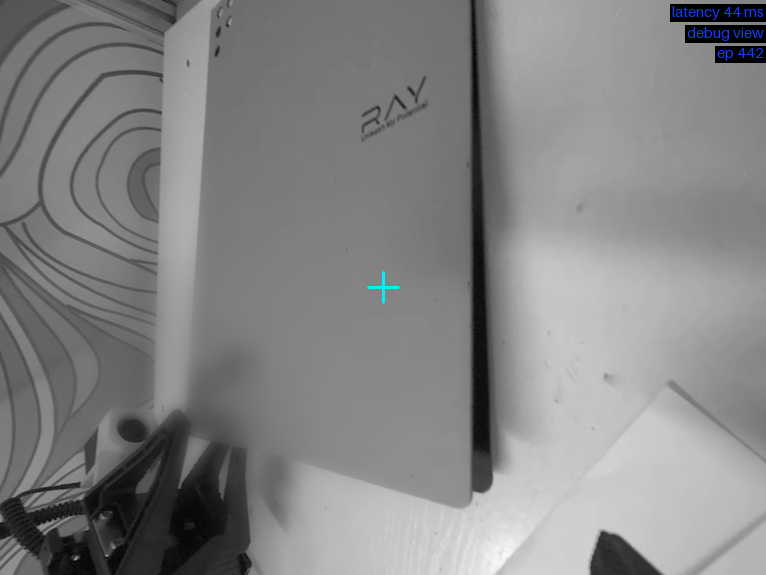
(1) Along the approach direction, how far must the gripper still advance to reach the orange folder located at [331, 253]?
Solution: 14.4 centimetres.
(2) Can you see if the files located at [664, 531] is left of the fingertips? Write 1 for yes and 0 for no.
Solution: 0
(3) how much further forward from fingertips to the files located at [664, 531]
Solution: 2.1 centimetres.
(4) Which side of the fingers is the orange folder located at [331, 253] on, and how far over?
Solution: Left: 4.0 centimetres.
